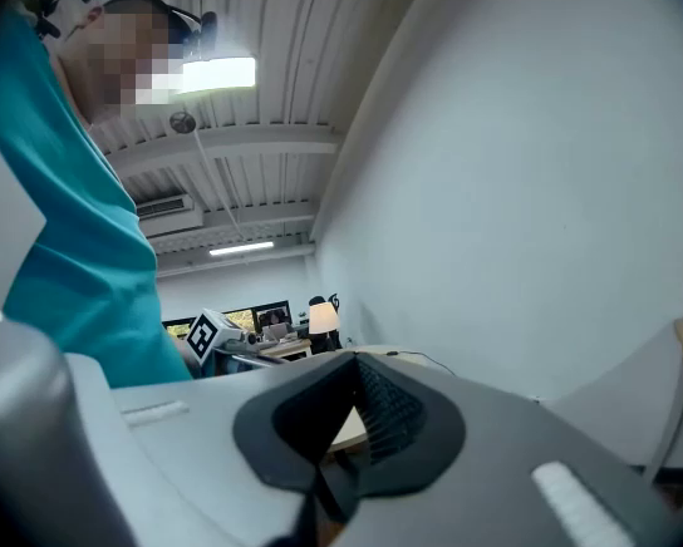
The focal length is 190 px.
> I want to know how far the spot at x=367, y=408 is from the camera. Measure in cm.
10 cm
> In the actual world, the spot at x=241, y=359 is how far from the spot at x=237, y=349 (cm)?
4 cm
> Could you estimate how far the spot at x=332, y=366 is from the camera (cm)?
10 cm
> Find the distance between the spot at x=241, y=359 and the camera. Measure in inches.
10 in
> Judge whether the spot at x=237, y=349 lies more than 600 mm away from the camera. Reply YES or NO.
NO
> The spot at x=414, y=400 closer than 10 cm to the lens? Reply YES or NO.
YES
